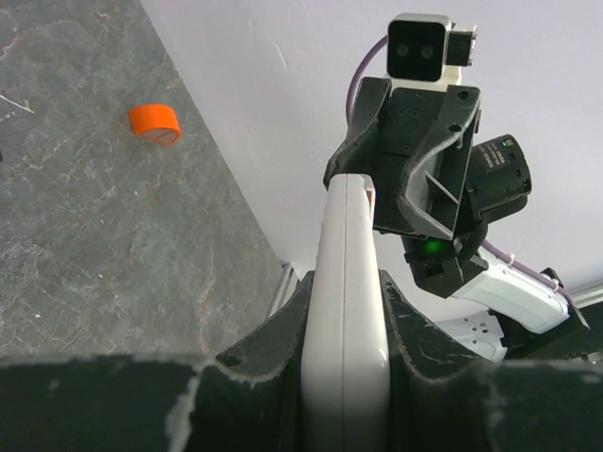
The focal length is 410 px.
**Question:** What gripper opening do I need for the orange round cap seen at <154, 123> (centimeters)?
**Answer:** Roughly 5.7 cm

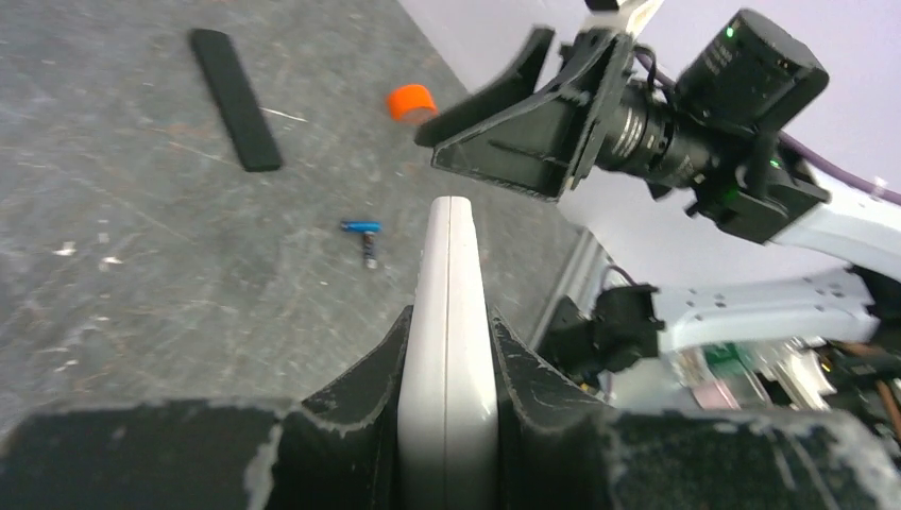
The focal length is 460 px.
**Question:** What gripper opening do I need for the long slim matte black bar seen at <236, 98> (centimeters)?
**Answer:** Roughly 3.8 cm

